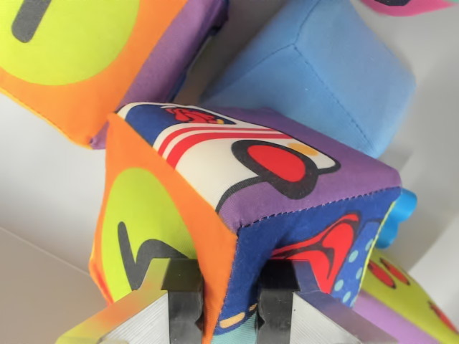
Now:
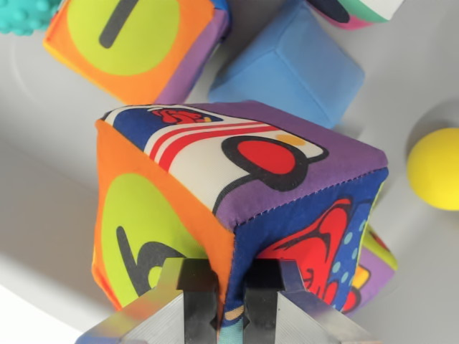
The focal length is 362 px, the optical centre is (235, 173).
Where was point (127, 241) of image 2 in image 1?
moved
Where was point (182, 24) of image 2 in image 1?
[145, 0]
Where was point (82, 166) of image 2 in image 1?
[26, 206]
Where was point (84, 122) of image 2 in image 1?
[28, 146]
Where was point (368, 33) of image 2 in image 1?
[422, 24]
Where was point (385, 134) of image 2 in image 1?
[441, 163]
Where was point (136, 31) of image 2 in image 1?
[70, 14]
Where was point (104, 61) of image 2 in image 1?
[21, 62]
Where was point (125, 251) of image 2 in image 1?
moved
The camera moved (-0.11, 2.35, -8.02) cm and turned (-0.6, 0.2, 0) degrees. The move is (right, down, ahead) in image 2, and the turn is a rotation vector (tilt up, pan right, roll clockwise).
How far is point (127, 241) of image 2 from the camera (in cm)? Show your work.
Match in image 1: it moved, so can't triangulate
Estimated depth ≈ 16.6 cm
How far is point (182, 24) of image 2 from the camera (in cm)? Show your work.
Match in image 1: (145, 0)
Lens distortion: small
With the camera's turn undone = (145, 0) rotated by (0.6, -0.2, 0) degrees = (143, -5)
Disparity in x = 143 - 182 = -39 px
Pixels from centre = 143 - 235 = -92 px
Depth = (focal length · move right - pixels from centre · move ahead) / disparity = (362 · (-0.11) - (-92) · (-8.02)) / (-39) = (-39.82 - 737.84) / (-39) = -777.66 / (-39) = 19.9 cm
